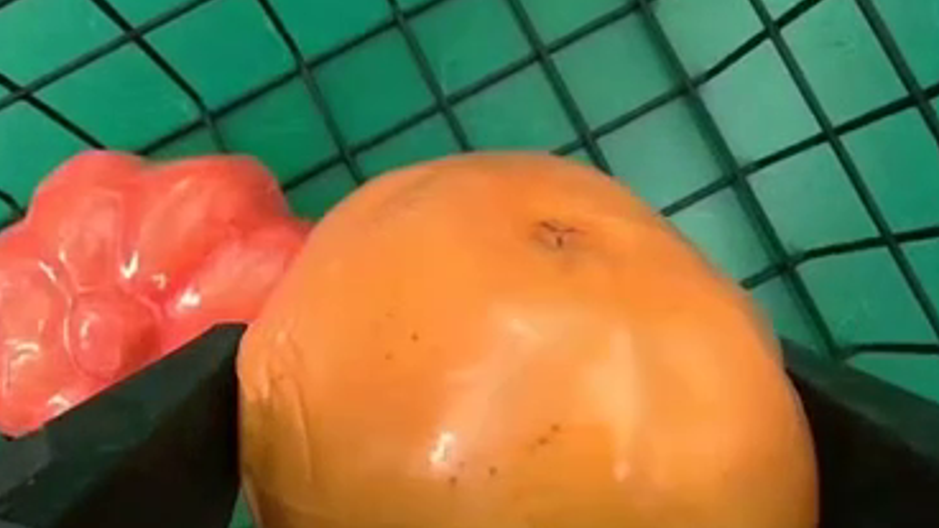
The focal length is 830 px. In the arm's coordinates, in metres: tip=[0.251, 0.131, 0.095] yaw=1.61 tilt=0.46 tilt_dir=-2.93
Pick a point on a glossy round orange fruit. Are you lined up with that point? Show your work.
Glossy round orange fruit: pixel (529, 417)
Going straight down, the gripper lands at: (489, 359)
Gap right in the image: about 0.004 m
Gap up in the image: about -0.002 m
Image right, in the arm's axes = (cos(yaw), sin(yaw)) = (cos(1.61), sin(1.61)) = (-0.039, 0.999)
Image up, in the arm's axes = (-sin(yaw), cos(yaw)) = (-0.999, -0.039)
Move = gap right * image right + gap up * image up = 0.004 * (-0.039, 0.999) + (-0.002) * (-0.999, -0.039) = (0.002, 0.004) m
Goal = tip + move = (0.251, 0.131) + (0.002, 0.004) = (0.253, 0.135) m
Distance to move = sqrt(0.002^2 + 0.004^2) = 0.004 m
Lined up (within 0.02 m)? 0.004 < 0.02, so yes
